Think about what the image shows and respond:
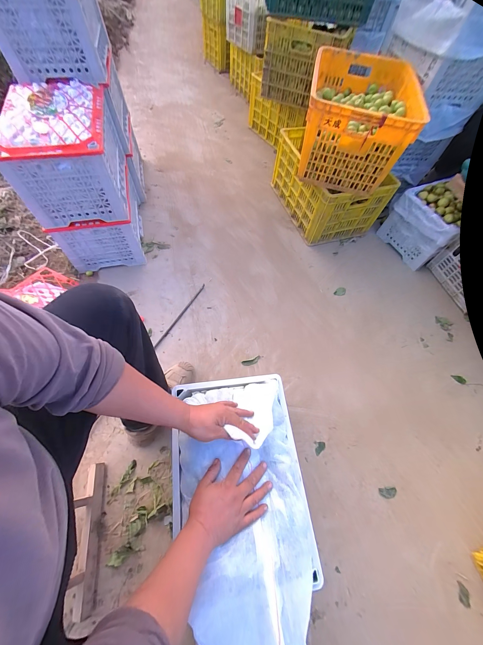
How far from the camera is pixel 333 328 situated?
946 mm

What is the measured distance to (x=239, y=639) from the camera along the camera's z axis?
40.5cm

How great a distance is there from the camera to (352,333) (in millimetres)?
930

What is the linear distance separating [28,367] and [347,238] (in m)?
1.256

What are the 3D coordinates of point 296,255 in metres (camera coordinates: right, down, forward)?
(0.257, -0.309, 1.134)

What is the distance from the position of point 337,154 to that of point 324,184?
11.2 centimetres

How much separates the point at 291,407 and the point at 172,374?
409 mm

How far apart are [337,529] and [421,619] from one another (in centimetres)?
24.6

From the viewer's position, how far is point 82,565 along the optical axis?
1.975 ft

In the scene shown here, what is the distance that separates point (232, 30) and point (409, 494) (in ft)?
8.225

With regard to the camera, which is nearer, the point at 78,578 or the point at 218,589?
the point at 218,589

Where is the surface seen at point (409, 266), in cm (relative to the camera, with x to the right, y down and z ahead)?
(76.7, -25.7, 111.8)

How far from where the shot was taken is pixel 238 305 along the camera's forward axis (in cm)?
100.2

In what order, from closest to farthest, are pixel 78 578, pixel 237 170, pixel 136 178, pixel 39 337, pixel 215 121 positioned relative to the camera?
1. pixel 39 337
2. pixel 78 578
3. pixel 136 178
4. pixel 237 170
5. pixel 215 121

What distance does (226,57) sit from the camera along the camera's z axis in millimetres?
1798

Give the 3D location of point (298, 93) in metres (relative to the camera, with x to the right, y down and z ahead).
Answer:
(0.268, -1.067, 1.147)

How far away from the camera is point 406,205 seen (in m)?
1.037

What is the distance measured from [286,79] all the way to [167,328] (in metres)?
1.244

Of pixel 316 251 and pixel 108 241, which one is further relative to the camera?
pixel 316 251

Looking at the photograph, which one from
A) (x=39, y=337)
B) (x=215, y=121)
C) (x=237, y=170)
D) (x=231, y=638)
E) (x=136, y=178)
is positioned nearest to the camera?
(x=39, y=337)

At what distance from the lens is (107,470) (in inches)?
28.04

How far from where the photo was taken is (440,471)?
74.6cm

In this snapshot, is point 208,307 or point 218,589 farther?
point 208,307
